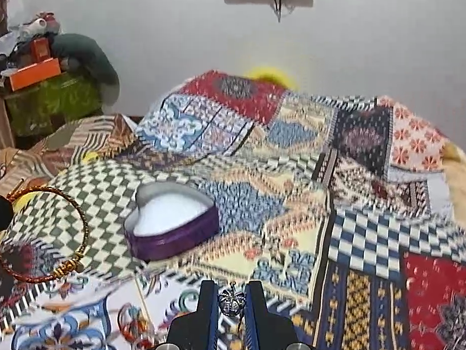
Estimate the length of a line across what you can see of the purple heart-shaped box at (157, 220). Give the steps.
Actual size: about 9.9 cm
Endpoints: (123, 225), (218, 212)
Apparent size = sqrt((218 - 123)^2 + (225 - 212)^2) = 96 px
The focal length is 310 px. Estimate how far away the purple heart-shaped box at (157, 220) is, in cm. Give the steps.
Depth = focal length * actual size / apparent size = 310 * 9.9 / 96 = 32.0 cm
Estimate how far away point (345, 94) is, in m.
1.32
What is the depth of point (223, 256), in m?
0.27
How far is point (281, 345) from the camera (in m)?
0.08
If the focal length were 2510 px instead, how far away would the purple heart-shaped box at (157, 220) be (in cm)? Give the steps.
Depth = focal length * actual size / apparent size = 2510 * 9.9 / 96 = 258.8 cm
